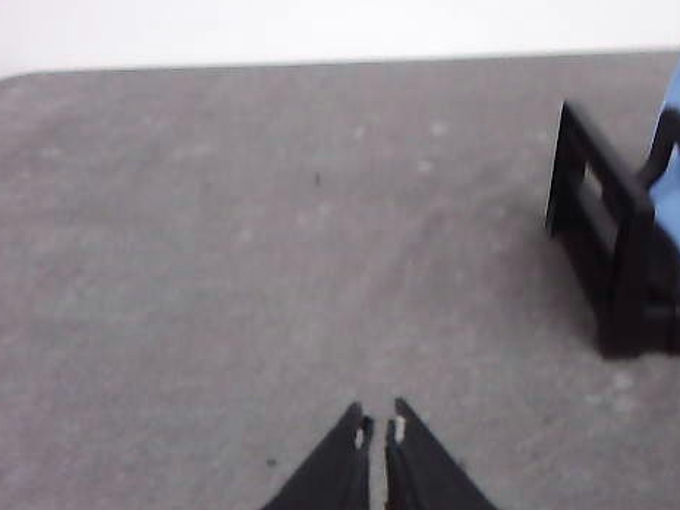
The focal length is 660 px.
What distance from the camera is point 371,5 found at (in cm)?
68.0

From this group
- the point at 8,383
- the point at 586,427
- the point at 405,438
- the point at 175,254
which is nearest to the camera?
the point at 405,438

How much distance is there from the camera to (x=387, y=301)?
343mm

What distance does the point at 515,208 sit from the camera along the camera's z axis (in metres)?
0.42

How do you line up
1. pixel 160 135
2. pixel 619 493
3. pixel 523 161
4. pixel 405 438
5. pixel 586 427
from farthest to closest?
1. pixel 160 135
2. pixel 523 161
3. pixel 586 427
4. pixel 619 493
5. pixel 405 438

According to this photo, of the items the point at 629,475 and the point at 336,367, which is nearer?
the point at 629,475

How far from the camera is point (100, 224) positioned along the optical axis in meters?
0.43

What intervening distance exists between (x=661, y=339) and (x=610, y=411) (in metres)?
0.05

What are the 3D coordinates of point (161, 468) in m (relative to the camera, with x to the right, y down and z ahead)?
(-0.069, 0.083, 0.262)

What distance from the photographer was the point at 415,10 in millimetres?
681

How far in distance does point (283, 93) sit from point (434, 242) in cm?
30.2

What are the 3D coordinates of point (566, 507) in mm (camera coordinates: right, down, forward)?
(81, 90, 233)

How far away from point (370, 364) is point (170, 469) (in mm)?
95

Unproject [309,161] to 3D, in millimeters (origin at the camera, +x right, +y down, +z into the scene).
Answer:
(-22, -69, 494)

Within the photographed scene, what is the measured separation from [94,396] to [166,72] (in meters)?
0.49

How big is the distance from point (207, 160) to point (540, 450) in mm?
341

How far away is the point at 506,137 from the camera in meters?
0.52

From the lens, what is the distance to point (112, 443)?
275 mm

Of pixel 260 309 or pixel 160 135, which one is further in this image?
pixel 160 135

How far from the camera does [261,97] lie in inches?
24.64

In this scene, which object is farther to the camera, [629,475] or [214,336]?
[214,336]

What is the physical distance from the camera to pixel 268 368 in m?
0.30

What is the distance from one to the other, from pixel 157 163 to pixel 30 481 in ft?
0.95
